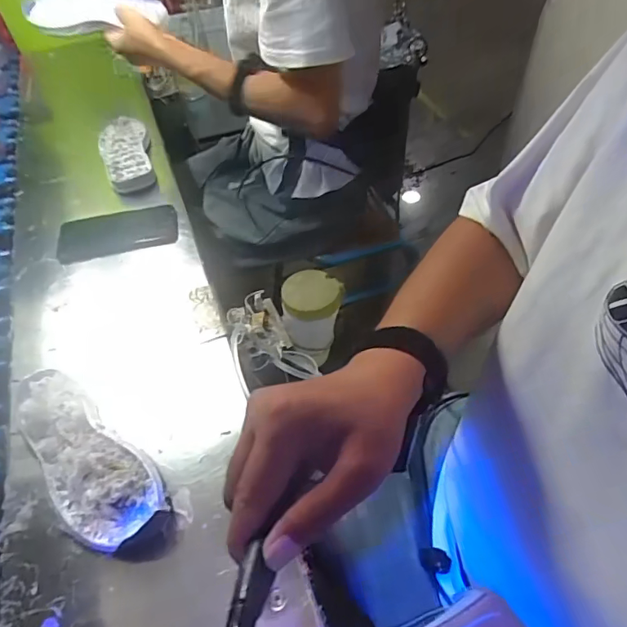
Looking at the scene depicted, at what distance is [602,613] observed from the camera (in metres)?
0.274

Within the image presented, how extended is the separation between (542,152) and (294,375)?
12.70 inches

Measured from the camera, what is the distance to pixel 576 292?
30.4cm

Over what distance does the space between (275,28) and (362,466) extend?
0.530m

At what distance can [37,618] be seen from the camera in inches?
15.09

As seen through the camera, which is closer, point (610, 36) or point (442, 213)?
point (610, 36)

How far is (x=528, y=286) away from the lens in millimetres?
342

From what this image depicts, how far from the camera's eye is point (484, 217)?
15.38 inches

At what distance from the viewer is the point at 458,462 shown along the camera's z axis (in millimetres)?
393

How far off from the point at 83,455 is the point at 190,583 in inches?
5.80

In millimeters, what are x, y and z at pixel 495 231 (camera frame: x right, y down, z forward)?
(148, -67, 388)

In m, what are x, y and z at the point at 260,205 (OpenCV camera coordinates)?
(-0.093, -0.190, 0.837)

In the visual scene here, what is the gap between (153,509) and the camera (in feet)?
1.326

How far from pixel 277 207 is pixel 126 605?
2.056ft

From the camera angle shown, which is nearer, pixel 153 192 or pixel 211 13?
pixel 153 192

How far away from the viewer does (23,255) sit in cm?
64.7

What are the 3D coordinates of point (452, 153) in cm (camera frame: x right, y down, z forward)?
(58.9, -67.5, 201.7)

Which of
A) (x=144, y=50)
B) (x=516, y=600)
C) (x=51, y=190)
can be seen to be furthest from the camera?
(x=51, y=190)

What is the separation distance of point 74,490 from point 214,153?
2.571ft

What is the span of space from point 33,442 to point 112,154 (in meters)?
0.488

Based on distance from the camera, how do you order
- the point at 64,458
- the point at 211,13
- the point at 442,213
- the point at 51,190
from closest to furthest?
the point at 64,458 → the point at 51,190 → the point at 211,13 → the point at 442,213

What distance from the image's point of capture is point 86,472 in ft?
1.396
